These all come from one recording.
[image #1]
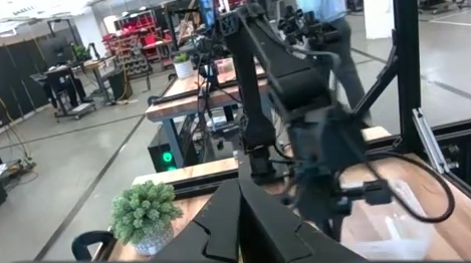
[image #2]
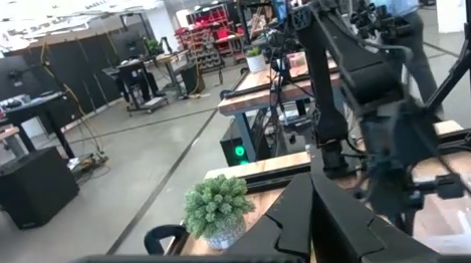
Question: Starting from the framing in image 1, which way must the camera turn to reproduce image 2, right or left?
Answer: left

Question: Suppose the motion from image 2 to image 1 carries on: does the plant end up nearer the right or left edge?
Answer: left

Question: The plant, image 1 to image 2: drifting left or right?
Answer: right

